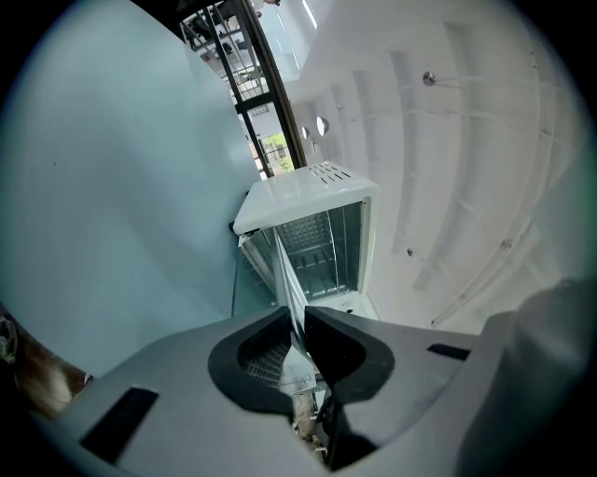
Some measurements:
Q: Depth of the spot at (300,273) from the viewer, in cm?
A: Roughly 53.3 cm.
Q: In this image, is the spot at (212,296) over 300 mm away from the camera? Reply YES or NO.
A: NO.
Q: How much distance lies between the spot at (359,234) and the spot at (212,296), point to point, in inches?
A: Roughly 11.0 in.
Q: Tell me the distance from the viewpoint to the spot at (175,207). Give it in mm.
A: Roughly 137 mm.
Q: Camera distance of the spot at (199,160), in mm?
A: Roughly 196 mm.
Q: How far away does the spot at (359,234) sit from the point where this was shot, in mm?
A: Roughly 279 mm.
